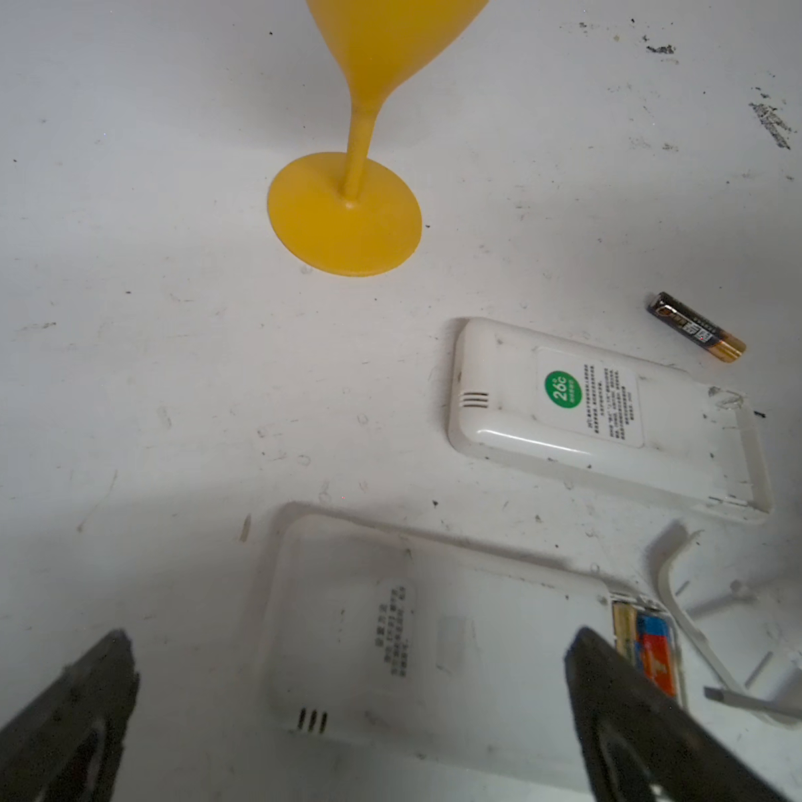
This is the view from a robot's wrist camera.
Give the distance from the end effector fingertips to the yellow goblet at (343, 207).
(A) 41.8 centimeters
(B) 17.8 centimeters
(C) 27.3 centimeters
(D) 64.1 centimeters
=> (B)
